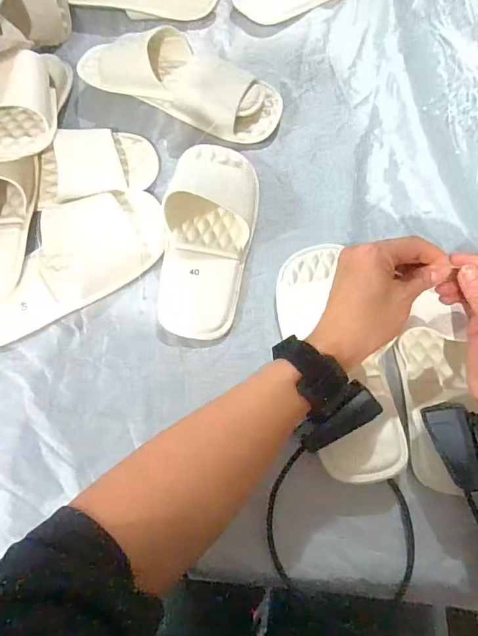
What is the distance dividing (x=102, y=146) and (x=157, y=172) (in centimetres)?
6.7

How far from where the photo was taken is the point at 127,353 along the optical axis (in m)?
0.441

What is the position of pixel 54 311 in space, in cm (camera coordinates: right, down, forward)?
(-18.9, -0.7, 45.4)

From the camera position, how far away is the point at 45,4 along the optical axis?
0.551 metres

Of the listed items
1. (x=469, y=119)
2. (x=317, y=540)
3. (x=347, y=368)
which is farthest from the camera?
(x=469, y=119)

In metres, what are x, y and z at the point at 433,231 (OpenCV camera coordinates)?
(0.220, -0.098, 0.498)

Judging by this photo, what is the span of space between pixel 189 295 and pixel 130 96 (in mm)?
289

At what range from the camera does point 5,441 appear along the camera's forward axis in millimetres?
402

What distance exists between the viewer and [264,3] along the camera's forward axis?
0.642m

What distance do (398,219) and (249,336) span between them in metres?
0.224

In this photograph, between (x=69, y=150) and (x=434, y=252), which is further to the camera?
(x=69, y=150)

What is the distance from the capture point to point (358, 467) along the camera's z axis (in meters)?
0.377

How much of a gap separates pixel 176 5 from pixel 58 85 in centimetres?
25.5

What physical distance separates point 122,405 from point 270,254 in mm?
221

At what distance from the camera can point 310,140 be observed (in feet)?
1.811

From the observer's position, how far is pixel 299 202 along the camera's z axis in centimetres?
51.6

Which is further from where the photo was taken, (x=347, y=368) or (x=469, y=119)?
(x=469, y=119)

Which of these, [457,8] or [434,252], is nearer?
[434,252]

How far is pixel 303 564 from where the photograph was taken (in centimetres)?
36.9

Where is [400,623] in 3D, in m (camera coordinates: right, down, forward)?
(0.127, 0.241, 0.348)

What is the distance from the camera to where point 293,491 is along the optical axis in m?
0.386

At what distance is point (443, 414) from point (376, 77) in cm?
46.6

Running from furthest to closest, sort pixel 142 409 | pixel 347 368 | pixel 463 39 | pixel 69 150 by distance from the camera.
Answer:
pixel 463 39, pixel 69 150, pixel 142 409, pixel 347 368
